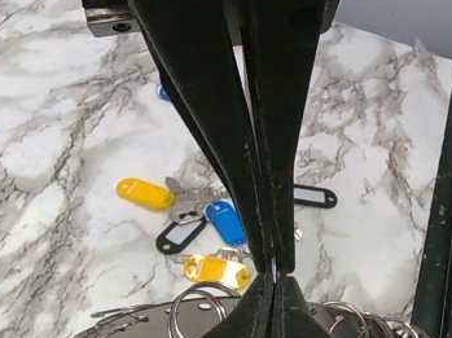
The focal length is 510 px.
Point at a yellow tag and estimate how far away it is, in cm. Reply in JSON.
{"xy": [152, 196], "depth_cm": 40.7}
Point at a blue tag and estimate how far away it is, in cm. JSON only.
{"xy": [220, 213], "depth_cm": 41.0}
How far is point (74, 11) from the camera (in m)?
0.570
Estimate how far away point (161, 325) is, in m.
0.338
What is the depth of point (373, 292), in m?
0.392
